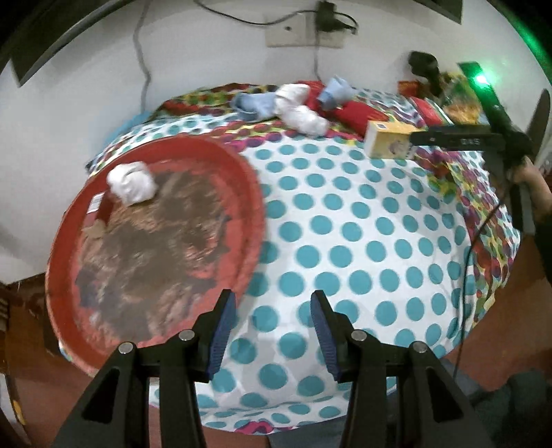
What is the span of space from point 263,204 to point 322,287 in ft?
0.31

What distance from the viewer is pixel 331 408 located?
0.430 feet

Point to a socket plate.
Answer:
(304, 30)

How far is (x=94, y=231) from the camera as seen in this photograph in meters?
0.22

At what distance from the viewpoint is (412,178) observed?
25.4cm

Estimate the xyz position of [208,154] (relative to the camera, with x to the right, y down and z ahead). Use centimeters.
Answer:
(-8.9, -11.5, 26.9)

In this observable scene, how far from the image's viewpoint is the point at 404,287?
0.18 meters

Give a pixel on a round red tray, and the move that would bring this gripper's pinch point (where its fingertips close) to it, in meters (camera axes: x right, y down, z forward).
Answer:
(252, 193), offset (-0.019, -0.077, 0.071)

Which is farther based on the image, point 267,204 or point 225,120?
point 225,120

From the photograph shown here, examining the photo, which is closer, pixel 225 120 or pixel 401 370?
pixel 401 370

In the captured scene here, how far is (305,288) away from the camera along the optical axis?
0.625ft

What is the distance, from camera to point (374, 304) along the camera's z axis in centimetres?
17.7

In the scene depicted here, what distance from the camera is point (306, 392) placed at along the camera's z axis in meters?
0.14

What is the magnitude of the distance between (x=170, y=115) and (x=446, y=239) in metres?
0.55

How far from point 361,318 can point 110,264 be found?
294 mm

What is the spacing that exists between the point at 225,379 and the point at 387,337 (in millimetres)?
152

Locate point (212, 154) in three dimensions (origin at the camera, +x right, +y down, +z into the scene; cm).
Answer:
(-8.2, -11.2, 26.5)

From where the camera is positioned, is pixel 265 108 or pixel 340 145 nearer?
pixel 340 145

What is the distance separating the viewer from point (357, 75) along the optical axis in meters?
0.38
